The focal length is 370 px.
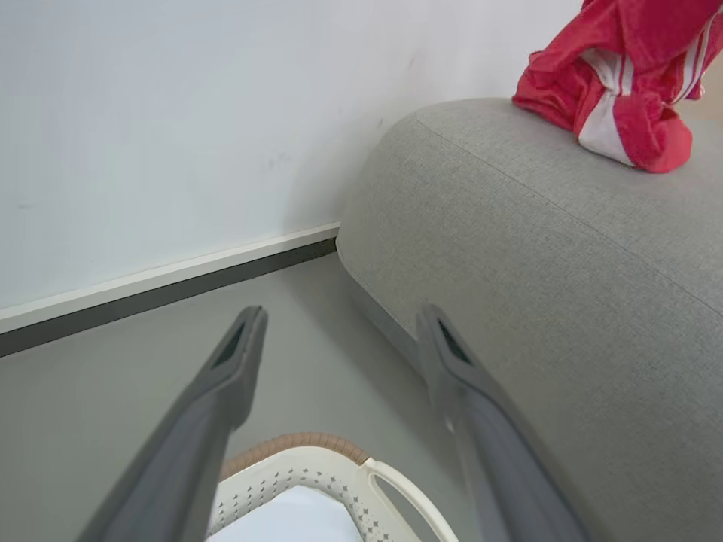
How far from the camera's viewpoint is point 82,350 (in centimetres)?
43.9

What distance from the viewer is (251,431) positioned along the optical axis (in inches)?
16.66

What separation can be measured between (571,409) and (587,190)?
0.661ft

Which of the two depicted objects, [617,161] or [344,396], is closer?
[617,161]

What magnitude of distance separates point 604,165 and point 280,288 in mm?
469

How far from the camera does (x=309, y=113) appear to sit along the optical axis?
502mm

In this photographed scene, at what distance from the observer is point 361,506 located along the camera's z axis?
0.306m

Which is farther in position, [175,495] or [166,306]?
[166,306]

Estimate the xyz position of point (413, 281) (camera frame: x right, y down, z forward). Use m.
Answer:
(0.061, 0.013, 0.442)

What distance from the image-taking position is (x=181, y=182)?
0.438 meters

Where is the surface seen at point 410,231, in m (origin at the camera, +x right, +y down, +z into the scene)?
(0.055, -0.045, 0.428)

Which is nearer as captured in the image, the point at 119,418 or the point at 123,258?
the point at 119,418

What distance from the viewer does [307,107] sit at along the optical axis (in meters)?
0.494

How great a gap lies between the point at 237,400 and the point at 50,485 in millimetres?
418

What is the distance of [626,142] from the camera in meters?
0.364

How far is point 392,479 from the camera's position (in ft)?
0.910

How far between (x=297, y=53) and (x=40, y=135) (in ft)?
0.939

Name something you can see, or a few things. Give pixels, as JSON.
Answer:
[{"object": "dark skirting band", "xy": [76, 324]}]
